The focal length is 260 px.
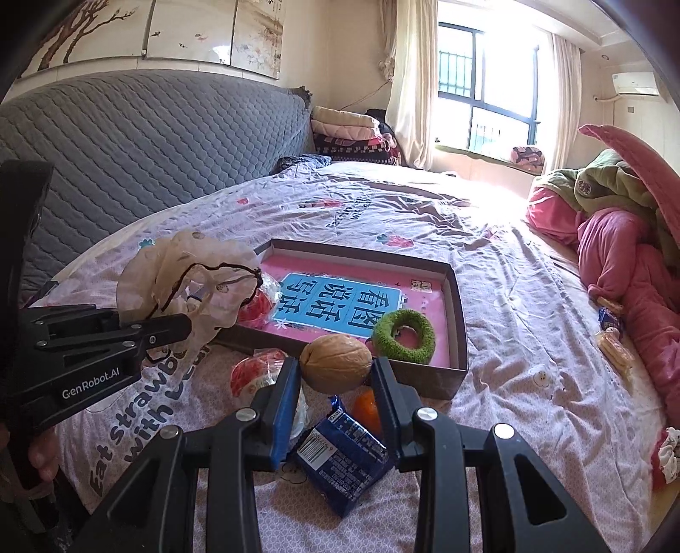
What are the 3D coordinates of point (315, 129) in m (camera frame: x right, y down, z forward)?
(-0.166, -1.280, 1.680)

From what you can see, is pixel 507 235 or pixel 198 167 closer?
pixel 507 235

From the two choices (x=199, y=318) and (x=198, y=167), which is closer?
(x=199, y=318)

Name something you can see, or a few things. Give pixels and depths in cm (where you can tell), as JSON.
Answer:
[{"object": "pink book", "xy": [340, 298], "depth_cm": 33.4}, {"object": "tray", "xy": [456, 308], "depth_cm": 28.7}, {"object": "walnut", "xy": [336, 362], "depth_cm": 10.9}, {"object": "bedsheet", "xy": [531, 340], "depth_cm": 27.0}, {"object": "green ring", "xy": [404, 332]}, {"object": "blue packet", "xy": [344, 464], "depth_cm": 14.7}]

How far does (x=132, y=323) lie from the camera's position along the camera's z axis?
0.393 ft

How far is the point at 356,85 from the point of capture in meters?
2.074

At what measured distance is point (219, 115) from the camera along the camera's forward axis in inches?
32.59

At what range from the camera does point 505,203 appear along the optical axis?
0.889m

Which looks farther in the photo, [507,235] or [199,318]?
[507,235]

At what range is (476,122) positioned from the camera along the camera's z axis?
97.19 inches

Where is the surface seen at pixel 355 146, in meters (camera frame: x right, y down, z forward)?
(0.138, -1.133, 1.714)

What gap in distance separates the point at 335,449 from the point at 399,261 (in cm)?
30.3

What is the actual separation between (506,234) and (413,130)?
2.157 meters

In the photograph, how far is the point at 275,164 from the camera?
128.8 cm

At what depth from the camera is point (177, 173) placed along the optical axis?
0.718 meters

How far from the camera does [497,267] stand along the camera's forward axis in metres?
0.434

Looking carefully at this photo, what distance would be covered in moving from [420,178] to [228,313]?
4.484 ft

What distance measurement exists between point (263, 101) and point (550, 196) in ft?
4.700
